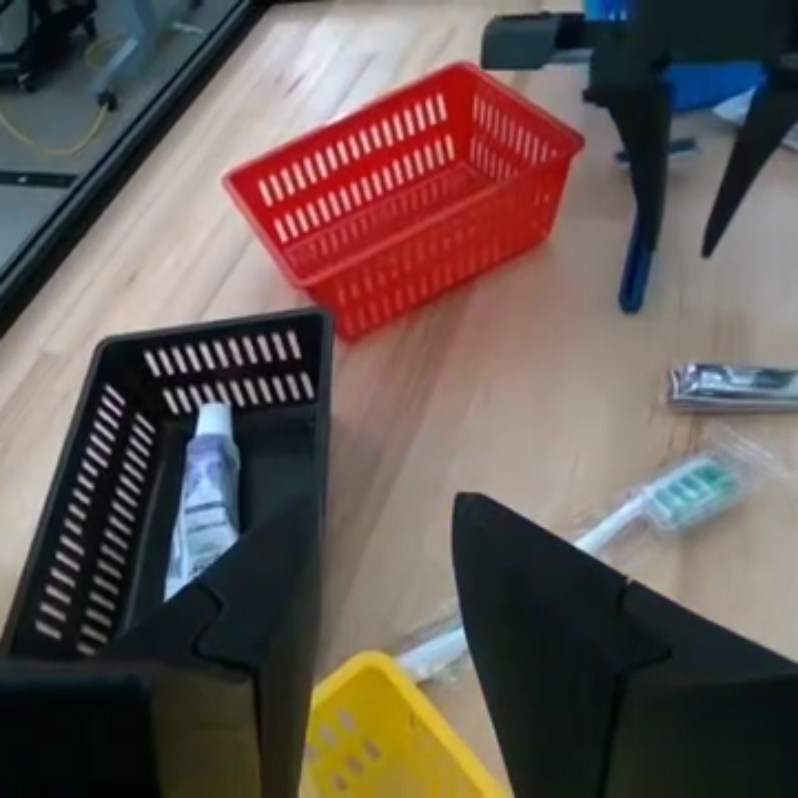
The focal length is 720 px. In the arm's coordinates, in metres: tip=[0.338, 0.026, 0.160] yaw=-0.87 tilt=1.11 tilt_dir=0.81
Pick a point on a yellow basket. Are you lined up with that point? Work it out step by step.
Yellow basket: pixel (373, 732)
Spot straight below the gripper: (455, 752)
Error right in the picture: about -0.025 m
Error up in the picture: about 0.013 m
Picture right, in the arm's axes = (cos(yaw), sin(yaw)) = (cos(-0.87), sin(-0.87)) = (0.645, -0.764)
Picture up, in the arm's axes = (-sin(yaw), cos(yaw)) = (0.764, 0.645)
Move = error right * picture right + error up * picture up = -0.025 * (0.645, -0.764) + 0.013 * (0.764, 0.645) = (-0.006, 0.027) m
New position = tip + move = (0.338, 0.026) + (-0.006, 0.027) = (0.332, 0.053) m
Length of the move = sqrt((-0.006)^2 + 0.027^2) = 0.028 m
Lined up (within 0.02 m)? 0.028 >= 0.02, so no
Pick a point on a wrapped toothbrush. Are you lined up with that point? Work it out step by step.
Wrapped toothbrush: pixel (652, 499)
Spot straight below the gripper: (455, 752)
Error right in the picture: about 0.081 m
Error up in the picture: about 0.093 m
Picture right, in the arm's axes = (cos(yaw), sin(yaw)) = (cos(-0.87), sin(-0.87)) = (0.645, -0.764)
Picture up, in the arm's axes = (-sin(yaw), cos(yaw)) = (0.764, 0.645)
Move = error right * picture right + error up * picture up = 0.081 * (0.645, -0.764) + 0.093 * (0.764, 0.645) = (0.123, -0.002) m
New position = tip + move = (0.338, 0.026) + (0.123, -0.002) = (0.461, 0.024) m
Length of the move = sqrt(0.123^2 + (-0.002)^2) = 0.123 m
Lined up (within 0.02 m)? 0.123 >= 0.02, so no
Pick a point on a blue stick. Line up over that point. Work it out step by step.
Blue stick: pixel (635, 264)
Spot straight below the gripper: (455, 752)
Error right in the picture: about 0.107 m
Error up in the picture: about 0.212 m
Picture right, in the arm's axes = (cos(yaw), sin(yaw)) = (cos(-0.87), sin(-0.87)) = (0.645, -0.764)
Picture up, in the arm's axes = (-sin(yaw), cos(yaw)) = (0.764, 0.645)
Move = error right * picture right + error up * picture up = 0.107 * (0.645, -0.764) + 0.212 * (0.764, 0.645) = (0.231, 0.055) m
New position = tip + move = (0.338, 0.026) + (0.231, 0.055) = (0.569, 0.081) m
Length of the move = sqrt(0.231^2 + 0.055^2) = 0.237 m
Lined up before moving (within 0.02 m)? 0.237 >= 0.02, so no
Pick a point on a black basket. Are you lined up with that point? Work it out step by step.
Black basket: pixel (165, 479)
Spot straight below the gripper: (455, 752)
Error right in the picture: about -0.123 m
Error up in the picture: about 0.144 m
Picture right, in the arm's axes = (cos(yaw), sin(yaw)) = (cos(-0.87), sin(-0.87)) = (0.645, -0.764)
Picture up, in the arm's axes = (-sin(yaw), cos(yaw)) = (0.764, 0.645)
Move = error right * picture right + error up * picture up = -0.123 * (0.645, -0.764) + 0.144 * (0.764, 0.645) = (0.031, 0.187) m
New position = tip + move = (0.338, 0.026) + (0.031, 0.187) = (0.369, 0.213) m
Length of the move = sqrt(0.031^2 + 0.187^2) = 0.190 m
Lined up (within 0.02 m)? 0.190 >= 0.02, so no
